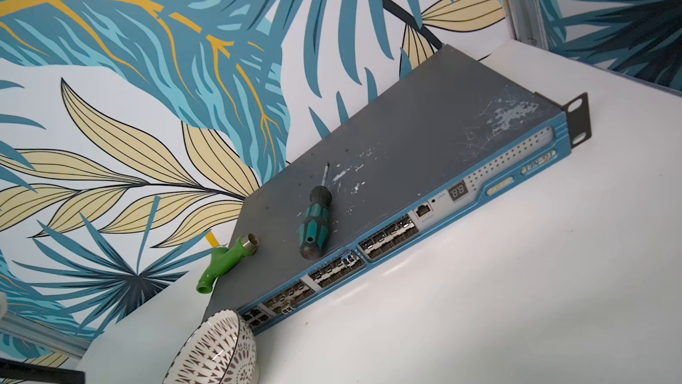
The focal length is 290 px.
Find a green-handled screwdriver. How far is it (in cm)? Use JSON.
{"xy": [313, 231], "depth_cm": 29.6}
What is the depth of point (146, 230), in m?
0.604
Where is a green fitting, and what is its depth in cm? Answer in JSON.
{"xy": [227, 258], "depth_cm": 40.1}
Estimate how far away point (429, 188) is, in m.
0.272
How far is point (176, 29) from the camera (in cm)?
42.3
